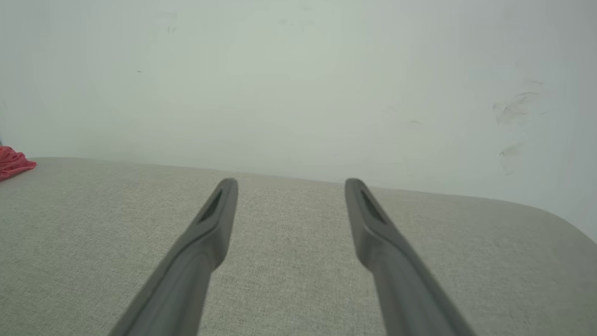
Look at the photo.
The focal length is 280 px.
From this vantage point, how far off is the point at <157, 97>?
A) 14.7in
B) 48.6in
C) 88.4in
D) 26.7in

D)

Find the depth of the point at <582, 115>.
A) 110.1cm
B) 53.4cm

B)

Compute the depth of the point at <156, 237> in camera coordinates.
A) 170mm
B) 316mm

B)

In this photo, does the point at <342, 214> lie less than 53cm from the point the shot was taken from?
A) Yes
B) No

A)

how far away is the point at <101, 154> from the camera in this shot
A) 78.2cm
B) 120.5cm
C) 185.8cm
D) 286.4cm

A)

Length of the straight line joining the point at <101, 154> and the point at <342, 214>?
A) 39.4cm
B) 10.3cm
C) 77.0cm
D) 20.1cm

C)

